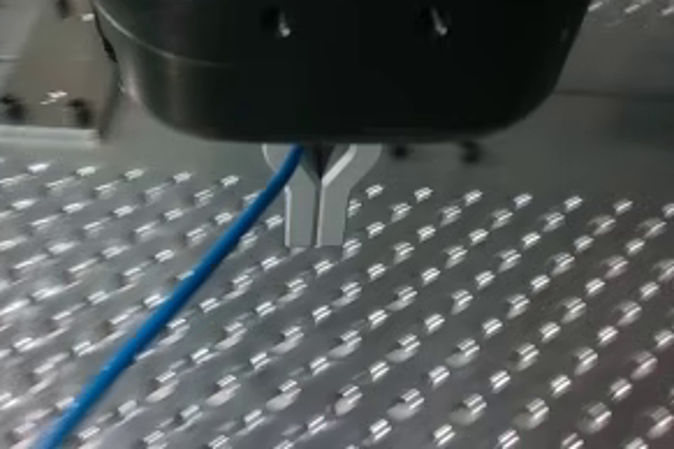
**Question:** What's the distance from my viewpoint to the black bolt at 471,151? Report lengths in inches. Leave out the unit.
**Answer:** 12.0

